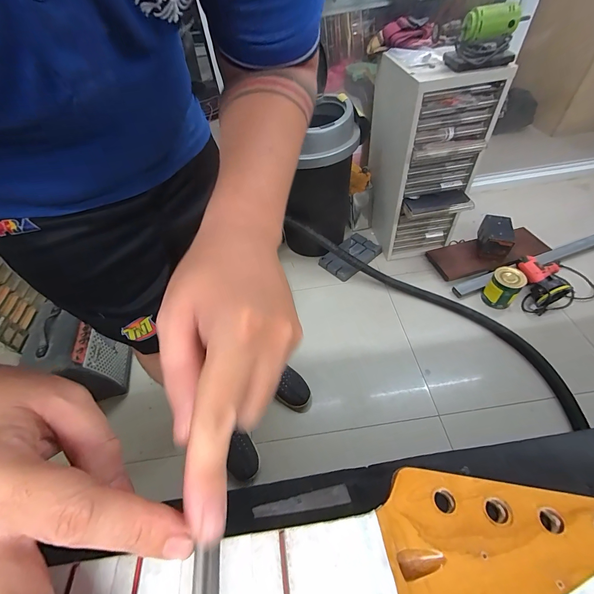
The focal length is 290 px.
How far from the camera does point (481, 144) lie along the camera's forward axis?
979 millimetres

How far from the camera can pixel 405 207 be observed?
1.114 m

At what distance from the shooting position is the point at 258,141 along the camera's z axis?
0.272m

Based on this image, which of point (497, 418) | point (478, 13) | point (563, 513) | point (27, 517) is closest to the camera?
point (27, 517)

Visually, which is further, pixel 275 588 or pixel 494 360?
pixel 494 360

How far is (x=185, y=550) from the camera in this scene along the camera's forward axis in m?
0.133

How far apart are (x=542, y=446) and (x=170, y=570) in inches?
9.84

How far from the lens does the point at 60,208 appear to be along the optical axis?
0.393 metres

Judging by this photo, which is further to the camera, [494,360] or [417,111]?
[494,360]

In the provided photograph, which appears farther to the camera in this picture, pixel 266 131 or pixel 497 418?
pixel 497 418

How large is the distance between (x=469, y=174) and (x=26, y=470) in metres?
1.312

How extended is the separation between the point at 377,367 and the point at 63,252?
966 millimetres

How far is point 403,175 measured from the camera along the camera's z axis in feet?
3.405

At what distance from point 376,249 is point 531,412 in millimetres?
831

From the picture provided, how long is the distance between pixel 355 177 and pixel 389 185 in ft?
0.721

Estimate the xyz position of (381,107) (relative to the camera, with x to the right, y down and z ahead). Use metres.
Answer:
(0.324, -0.725, 1.122)

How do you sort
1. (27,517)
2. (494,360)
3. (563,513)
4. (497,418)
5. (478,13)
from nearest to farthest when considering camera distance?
(27,517) < (563,513) < (478,13) < (497,418) < (494,360)

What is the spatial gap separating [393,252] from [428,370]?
560mm

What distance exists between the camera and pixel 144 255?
50.1 cm

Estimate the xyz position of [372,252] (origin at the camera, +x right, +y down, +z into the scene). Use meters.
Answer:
(0.354, -0.211, 1.384)

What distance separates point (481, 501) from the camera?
0.148m

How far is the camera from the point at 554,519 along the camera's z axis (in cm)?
14.5

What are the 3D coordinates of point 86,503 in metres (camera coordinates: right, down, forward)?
(-0.085, 0.084, 0.119)
